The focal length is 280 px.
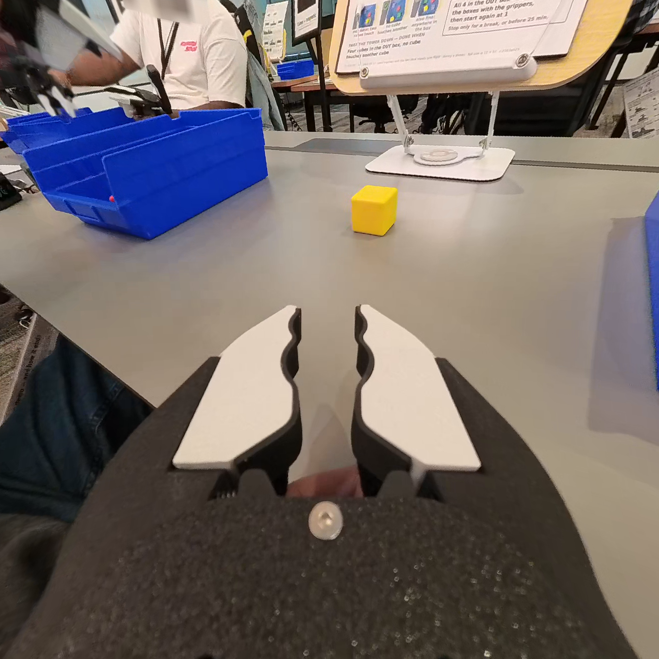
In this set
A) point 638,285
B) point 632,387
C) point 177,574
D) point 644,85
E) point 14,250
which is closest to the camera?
point 177,574

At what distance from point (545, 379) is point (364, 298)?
0.144 m

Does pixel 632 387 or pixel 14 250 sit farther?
pixel 14 250

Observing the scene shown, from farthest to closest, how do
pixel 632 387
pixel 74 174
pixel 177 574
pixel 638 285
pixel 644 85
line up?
pixel 644 85, pixel 74 174, pixel 638 285, pixel 632 387, pixel 177 574

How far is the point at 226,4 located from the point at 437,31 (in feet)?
4.766

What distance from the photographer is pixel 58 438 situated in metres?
0.281

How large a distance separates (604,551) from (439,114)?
258.0 cm

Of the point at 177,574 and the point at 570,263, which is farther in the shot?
the point at 570,263

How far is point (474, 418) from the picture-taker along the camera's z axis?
73mm

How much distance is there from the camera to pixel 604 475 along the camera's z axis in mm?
138

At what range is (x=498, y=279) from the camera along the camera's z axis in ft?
0.828

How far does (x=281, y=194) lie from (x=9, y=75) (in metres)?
3.933

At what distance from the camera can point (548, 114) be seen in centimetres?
137.0

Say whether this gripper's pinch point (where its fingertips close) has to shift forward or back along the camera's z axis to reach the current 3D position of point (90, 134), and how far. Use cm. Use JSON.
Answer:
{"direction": "forward", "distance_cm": 29.5}

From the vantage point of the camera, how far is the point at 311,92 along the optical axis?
249.2cm

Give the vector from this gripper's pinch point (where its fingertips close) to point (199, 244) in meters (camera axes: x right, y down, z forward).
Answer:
(-0.169, -0.102, 0.218)

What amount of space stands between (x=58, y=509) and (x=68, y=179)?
0.466 meters

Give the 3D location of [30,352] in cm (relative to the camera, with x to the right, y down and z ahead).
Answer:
(-56.4, 4.4, 52.1)

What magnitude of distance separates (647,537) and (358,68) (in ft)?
1.792

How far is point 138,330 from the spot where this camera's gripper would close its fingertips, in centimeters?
20.3

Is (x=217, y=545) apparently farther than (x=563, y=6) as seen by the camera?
No

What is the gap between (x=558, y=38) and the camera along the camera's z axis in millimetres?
295

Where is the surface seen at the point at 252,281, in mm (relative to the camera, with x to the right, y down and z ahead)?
(-80, -50, 289)

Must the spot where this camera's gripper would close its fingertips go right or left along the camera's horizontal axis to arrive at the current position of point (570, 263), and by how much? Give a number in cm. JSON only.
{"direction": "right", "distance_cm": 22.5}

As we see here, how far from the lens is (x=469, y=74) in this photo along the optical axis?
33.0 cm

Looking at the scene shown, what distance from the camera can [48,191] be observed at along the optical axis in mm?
415

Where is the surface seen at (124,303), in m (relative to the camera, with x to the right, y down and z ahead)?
(-0.210, -0.027, 0.284)
